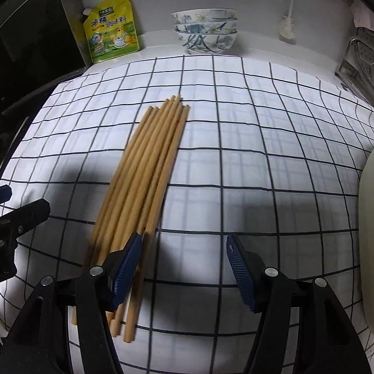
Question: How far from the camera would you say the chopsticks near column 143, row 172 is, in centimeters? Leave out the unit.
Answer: 14.9

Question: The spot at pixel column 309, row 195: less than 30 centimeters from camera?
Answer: yes

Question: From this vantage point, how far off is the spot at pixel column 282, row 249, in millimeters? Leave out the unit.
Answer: 118

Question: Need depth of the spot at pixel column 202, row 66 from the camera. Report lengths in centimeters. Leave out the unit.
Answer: 22.9

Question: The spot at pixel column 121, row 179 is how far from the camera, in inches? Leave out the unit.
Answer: 5.9

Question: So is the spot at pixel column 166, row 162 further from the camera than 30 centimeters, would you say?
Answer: no

